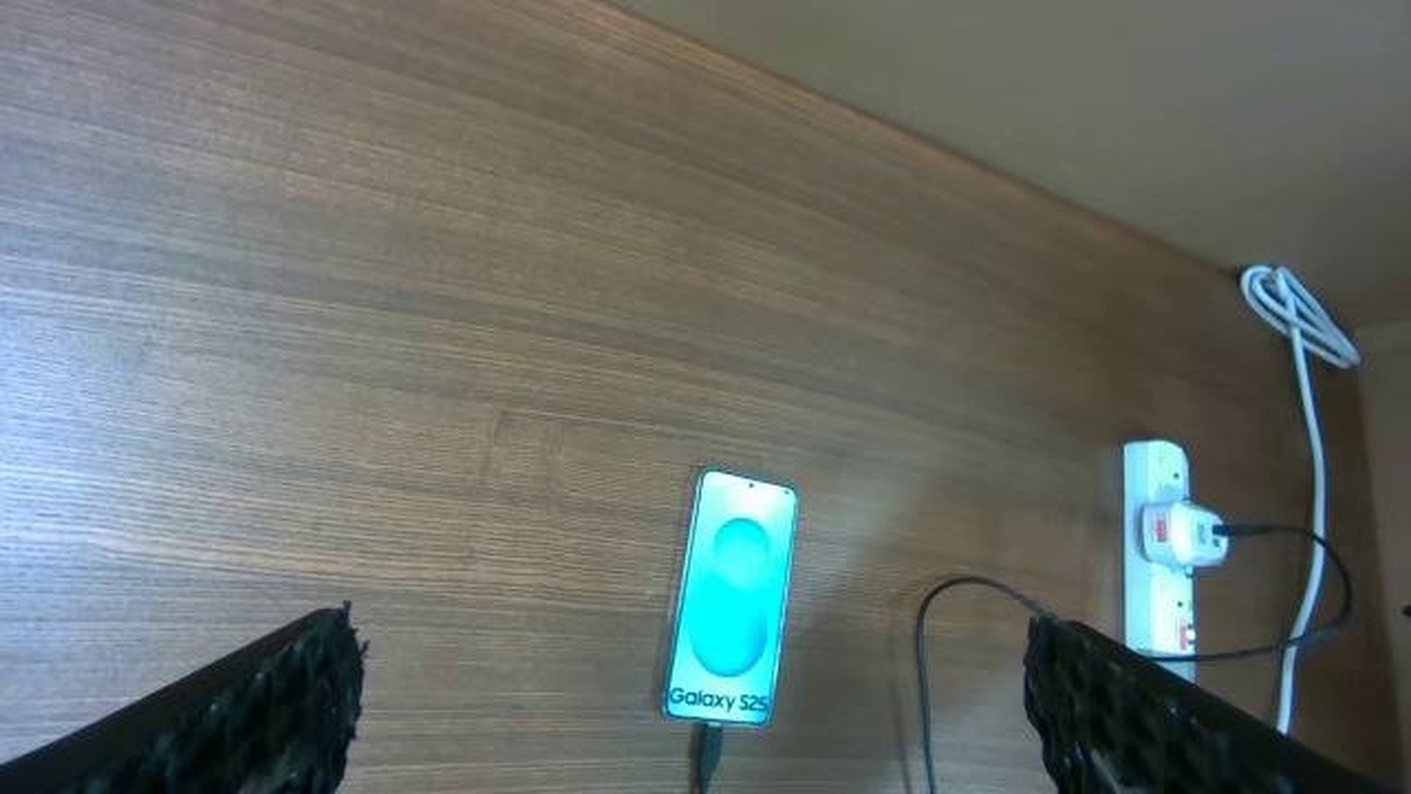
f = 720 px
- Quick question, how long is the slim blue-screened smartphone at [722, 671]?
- 0.144m
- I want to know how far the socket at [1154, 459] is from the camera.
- 0.604m
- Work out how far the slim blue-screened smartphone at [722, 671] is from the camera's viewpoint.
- 0.423m
